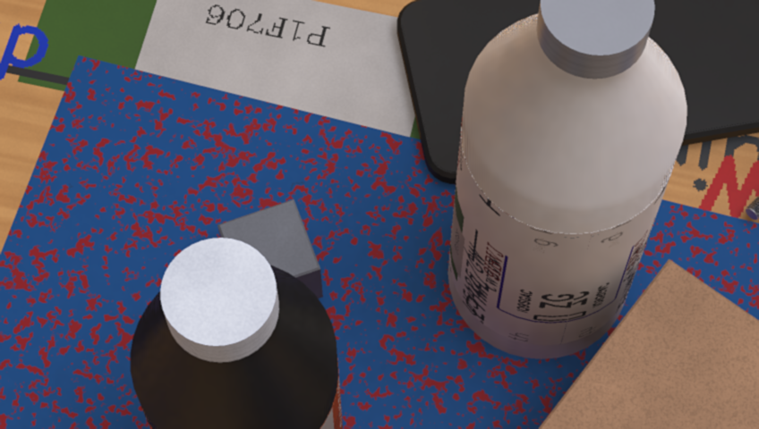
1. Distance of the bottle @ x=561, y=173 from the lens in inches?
19.4
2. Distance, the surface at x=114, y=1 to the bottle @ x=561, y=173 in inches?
10.0
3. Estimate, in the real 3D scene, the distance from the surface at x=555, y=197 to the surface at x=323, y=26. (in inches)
8.0
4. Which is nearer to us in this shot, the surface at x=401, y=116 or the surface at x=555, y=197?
surface at x=555, y=197
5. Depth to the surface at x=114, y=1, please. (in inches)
26.8
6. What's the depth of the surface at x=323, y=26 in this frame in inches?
26.7
